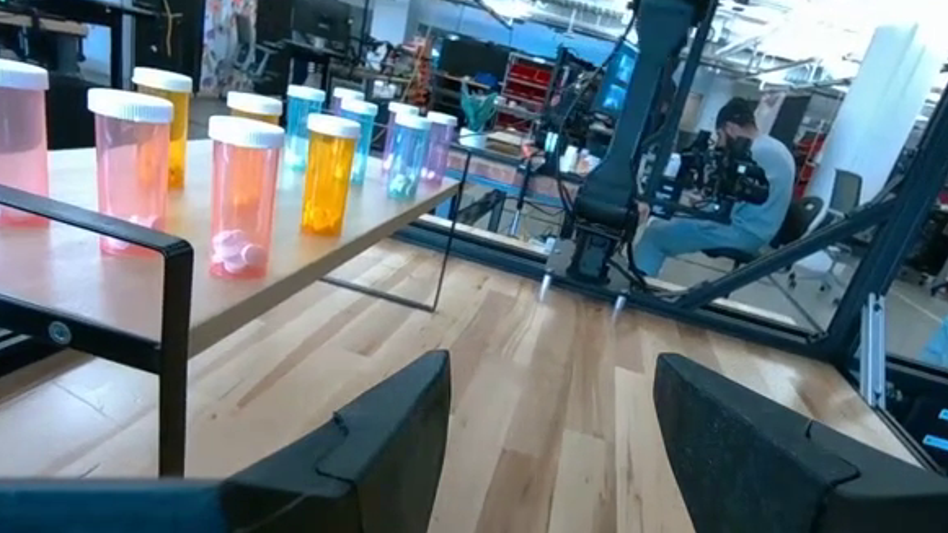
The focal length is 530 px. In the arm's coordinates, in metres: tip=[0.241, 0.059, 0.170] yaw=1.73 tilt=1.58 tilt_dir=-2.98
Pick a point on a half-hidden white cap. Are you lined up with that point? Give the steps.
Half-hidden white cap: pixel (243, 132)
Spot straight below the gripper: below the image
Gap right in the image ~ -0.119 m
Gap up in the image ~ 0.106 m
Image right, in the arm's axes = (cos(yaw), sin(yaw)) = (cos(1.73), sin(1.73)) = (-0.159, 0.987)
Image up, in the arm's axes = (-sin(yaw), cos(yaw)) = (-0.987, -0.159)
Move = gap right * image right + gap up * image up = -0.119 * (-0.159, 0.987) + 0.106 * (-0.987, -0.159) = (-0.086, -0.134) m
Target = tip + move = (0.241, 0.059) + (-0.086, -0.134) = (0.155, -0.075) m
Distance to move = sqrt((-0.086)**2 + (-0.134)**2) = 0.159 m
Lined up (within 0.02 m)? 0.159 >= 0.02, so no
